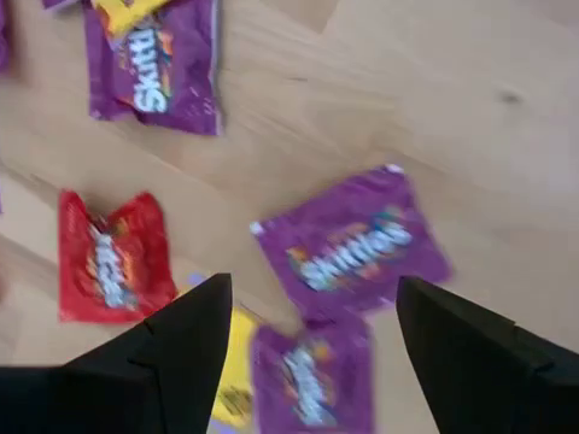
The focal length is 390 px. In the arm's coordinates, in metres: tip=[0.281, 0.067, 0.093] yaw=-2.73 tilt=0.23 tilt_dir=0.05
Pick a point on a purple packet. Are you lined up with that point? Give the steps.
Purple packet: pixel (351, 257)
Where the gripper would land: (340, 206)
Offset right in the image ≈ 0.006 m
Offset up in the image ≈ -0.026 m
Image right, in the arm's axes = (cos(yaw), sin(yaw)) = (cos(-2.73), sin(-2.73)) = (-0.916, -0.400)
Image up, in the arm's axes = (-sin(yaw), cos(yaw)) = (0.400, -0.916)
Move = offset right × image right + offset up × image up = 0.006 × (-0.916, -0.400) + (-0.026) × (0.400, -0.916) = (-0.016, 0.021) m
New position = tip + move = (0.281, 0.067) + (-0.016, 0.021) = (0.265, 0.088) m
Distance to move = √((-0.016)² + 0.021²) = 0.026 m
Lined up (within 0.02 m)? 0.026 ≥ 0.02, so no
